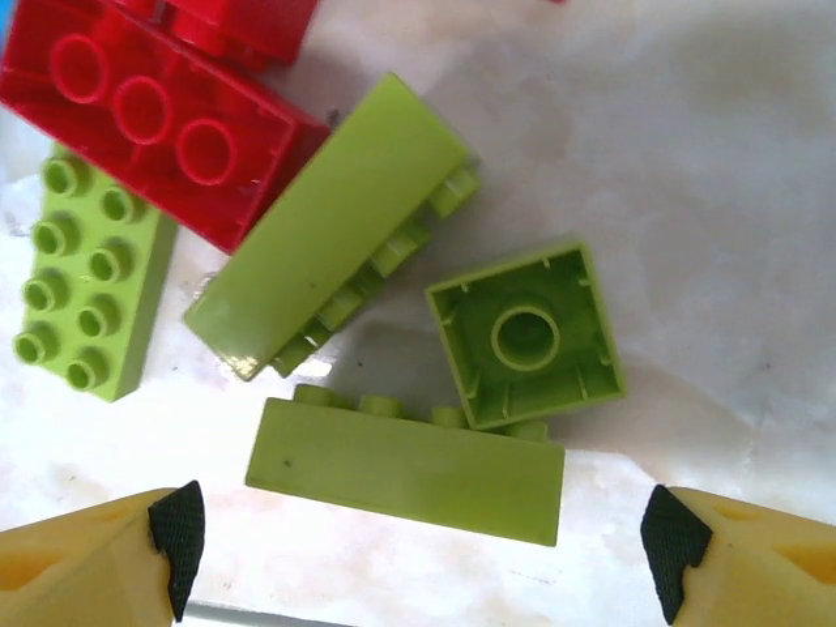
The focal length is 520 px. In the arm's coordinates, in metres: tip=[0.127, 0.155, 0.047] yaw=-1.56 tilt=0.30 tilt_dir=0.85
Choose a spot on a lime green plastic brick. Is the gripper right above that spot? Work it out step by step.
Lime green plastic brick: at (349, 221)
Spot straight below the gripper: (433, 480)
Gap right in the picture ≈ -0.015 m
Gap up in the picture ≈ 0.052 m
Picture right, in the arm's axes = (cos(yaw), sin(yaw)) = (cos(-1.56), sin(-1.56)) = (0.011, -1.000)
Picture up, in the arm's axes = (-sin(yaw), cos(yaw)) = (1.000, 0.011)
Move = gap right · picture right + gap up · picture up = -0.015 · (0.011, -1.000) + 0.052 · (1.000, 0.011) = (0.052, 0.016) m
Target = tip + move = (0.127, 0.155) + (0.052, 0.016) = (0.179, 0.171) m
Distance to move = √(0.052² + 0.016²) = 0.054 m
Lined up (within 0.02 m)? 0.054 ≥ 0.02, so no
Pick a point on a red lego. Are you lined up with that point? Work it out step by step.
Red lego: at (192, 136)
Spot straight below the gripper: (433, 480)
Gap right in the picture ≈ -0.052 m
Gap up in the picture ≈ 0.069 m
Picture right, in the arm's axes = (cos(yaw), sin(yaw)) = (cos(-1.56), sin(-1.56)) = (0.011, -1.000)
Picture up, in the arm's axes = (-sin(yaw), cos(yaw)) = (1.000, 0.011)
Move = gap right · picture right + gap up · picture up = -0.052 · (0.011, -1.000) + 0.069 · (1.000, 0.011) = (0.068, 0.053) m
Target = tip + move = (0.127, 0.155) + (0.068, 0.053) = (0.195, 0.208) m
Distance to move = √(0.068² + 0.053²) = 0.086 m
Lined up (within 0.02 m)? 0.086 ≥ 0.02, so no
